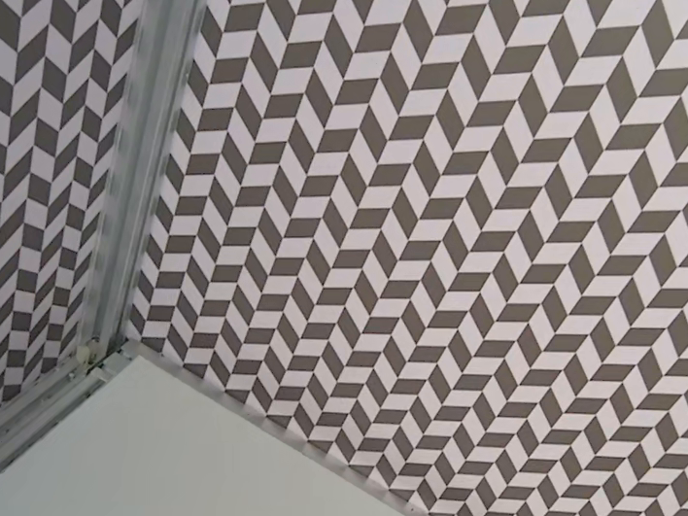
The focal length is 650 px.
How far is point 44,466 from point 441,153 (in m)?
0.392

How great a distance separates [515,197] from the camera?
0.528 m

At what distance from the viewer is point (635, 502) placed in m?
0.575

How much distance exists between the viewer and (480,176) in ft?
1.744

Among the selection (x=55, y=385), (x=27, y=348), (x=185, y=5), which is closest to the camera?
(x=185, y=5)

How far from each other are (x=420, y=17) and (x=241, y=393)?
369mm

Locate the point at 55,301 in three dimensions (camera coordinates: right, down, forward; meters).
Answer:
(-0.252, 0.045, 0.613)

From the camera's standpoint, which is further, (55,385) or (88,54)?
(55,385)

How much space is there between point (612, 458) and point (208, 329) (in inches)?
15.93

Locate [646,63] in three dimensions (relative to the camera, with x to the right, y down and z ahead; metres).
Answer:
(0.216, -0.123, 0.472)

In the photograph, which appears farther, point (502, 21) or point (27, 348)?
point (27, 348)

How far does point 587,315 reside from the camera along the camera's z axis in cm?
53.9

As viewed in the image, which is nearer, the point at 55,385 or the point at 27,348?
the point at 27,348

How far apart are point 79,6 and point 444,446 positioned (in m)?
0.441

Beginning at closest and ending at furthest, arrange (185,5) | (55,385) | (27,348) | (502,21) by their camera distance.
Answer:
(502,21)
(185,5)
(27,348)
(55,385)

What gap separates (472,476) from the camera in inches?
24.37

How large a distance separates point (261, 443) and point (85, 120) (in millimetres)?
298

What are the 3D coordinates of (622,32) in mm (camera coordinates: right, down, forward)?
(196, -141, 471)

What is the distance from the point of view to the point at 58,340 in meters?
0.651

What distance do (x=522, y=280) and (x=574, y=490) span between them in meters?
0.209

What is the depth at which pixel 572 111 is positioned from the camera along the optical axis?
0.496 meters

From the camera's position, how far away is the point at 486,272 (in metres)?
0.553

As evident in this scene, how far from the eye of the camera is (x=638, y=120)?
1.588 feet
